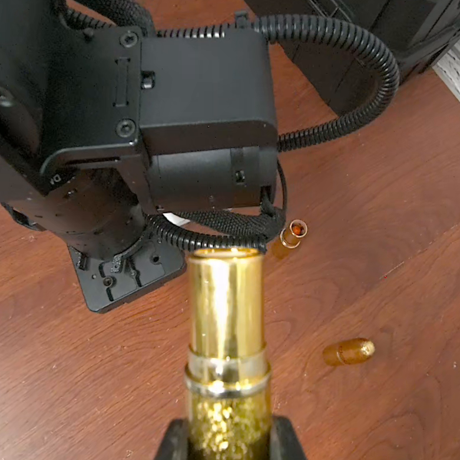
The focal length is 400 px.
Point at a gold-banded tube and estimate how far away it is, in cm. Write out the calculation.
Position in the image: (229, 370)
Edge pixels: (189, 402), (269, 399)
Size in the image = √((269 − 189)² + (402 − 399)²) = 80 px
Real size ≈ 1.7 cm
Depth = focal length × real size ÷ size in the image = 400 × 1.7 ÷ 80 = 8.5 cm
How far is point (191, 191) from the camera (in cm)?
15.9
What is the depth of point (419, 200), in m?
0.461
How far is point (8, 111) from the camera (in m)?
0.105
